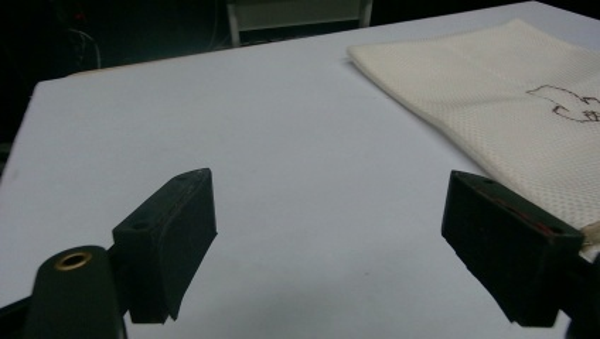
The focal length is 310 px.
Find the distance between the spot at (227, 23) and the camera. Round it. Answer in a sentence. The range from the camera to the spot at (227, 23) is 147 cm.
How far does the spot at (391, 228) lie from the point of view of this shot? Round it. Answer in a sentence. The distance between the lens and the spot at (391, 228) is 20 cm.
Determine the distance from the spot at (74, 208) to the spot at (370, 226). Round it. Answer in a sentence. The distance from the spot at (74, 208) to the spot at (370, 226) is 20 cm.
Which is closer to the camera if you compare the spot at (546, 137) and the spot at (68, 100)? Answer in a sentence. The spot at (546, 137) and the spot at (68, 100) differ in depth, and the closer of them is the spot at (546, 137).
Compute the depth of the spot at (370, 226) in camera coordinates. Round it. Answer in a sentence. The spot at (370, 226) lies at roughly 20 cm from the camera.
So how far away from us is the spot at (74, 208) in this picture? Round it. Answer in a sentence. Measured from the camera, the spot at (74, 208) is 21 cm away.
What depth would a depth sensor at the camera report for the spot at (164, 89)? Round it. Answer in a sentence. The spot at (164, 89) sits 33 cm from the camera.
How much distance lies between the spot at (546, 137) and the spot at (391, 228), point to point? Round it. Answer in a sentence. Taking depth into account, the spot at (546, 137) and the spot at (391, 228) are 18 cm apart.
